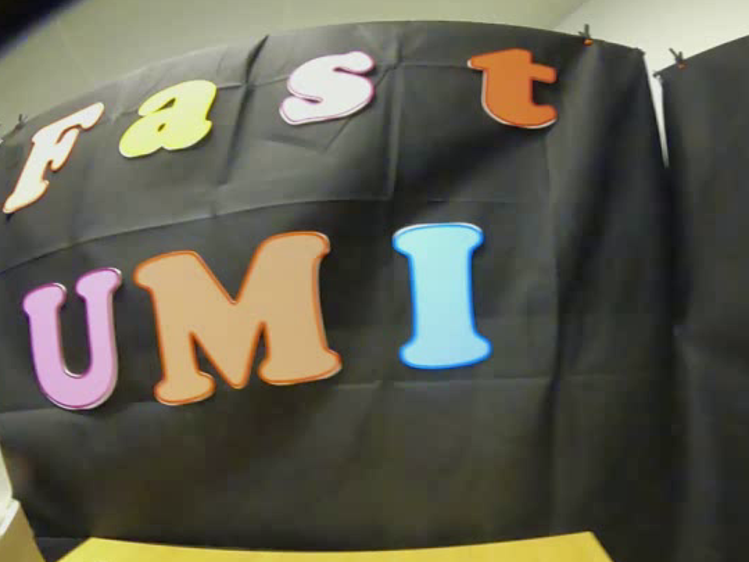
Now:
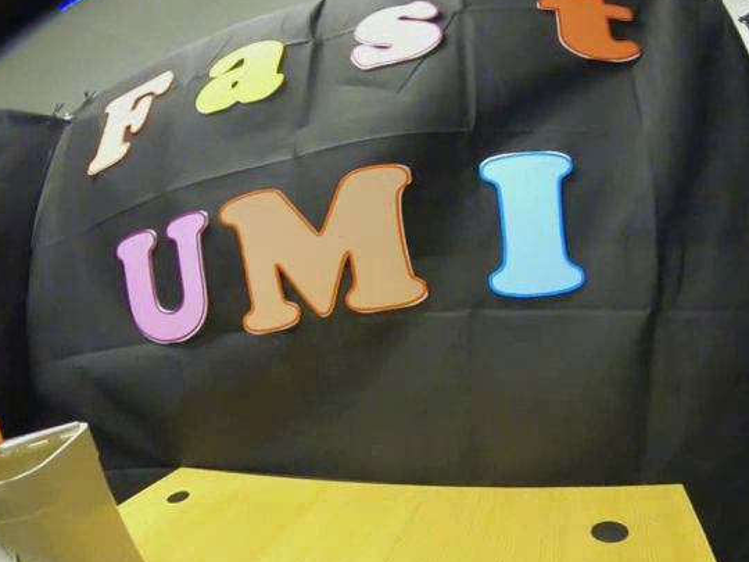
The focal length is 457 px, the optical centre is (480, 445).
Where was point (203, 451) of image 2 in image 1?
[114, 522]
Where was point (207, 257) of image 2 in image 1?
[118, 320]
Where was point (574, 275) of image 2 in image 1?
[481, 346]
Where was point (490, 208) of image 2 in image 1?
[402, 280]
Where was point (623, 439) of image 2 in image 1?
[529, 499]
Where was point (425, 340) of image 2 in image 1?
[337, 411]
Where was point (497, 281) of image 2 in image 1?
[407, 353]
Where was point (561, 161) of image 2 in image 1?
[472, 233]
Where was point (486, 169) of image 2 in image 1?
[400, 240]
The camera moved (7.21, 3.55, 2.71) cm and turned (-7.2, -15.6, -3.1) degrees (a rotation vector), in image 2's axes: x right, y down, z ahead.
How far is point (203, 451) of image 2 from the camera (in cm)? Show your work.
Same point in image 1: (114, 522)
Lens distortion: too large to triangulate
Estimated depth ~ 90.3 cm
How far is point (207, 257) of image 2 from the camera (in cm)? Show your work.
Same point in image 1: (118, 320)
Lens distortion: too large to triangulate
Estimated depth ~ 73.3 cm
